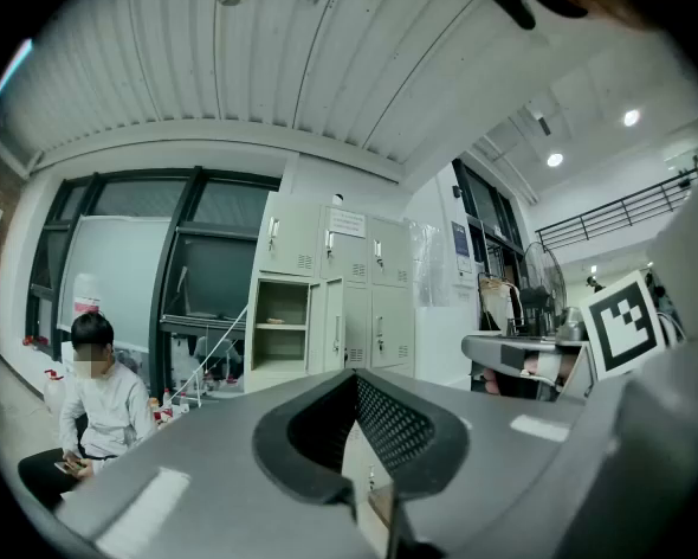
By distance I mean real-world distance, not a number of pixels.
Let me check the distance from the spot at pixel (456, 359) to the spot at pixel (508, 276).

375.9 cm.

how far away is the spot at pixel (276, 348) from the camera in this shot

108.7 cm.

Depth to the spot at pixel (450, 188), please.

233.2 cm.

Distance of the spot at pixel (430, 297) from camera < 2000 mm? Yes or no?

Yes.

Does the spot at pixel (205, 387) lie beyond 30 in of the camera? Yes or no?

Yes.

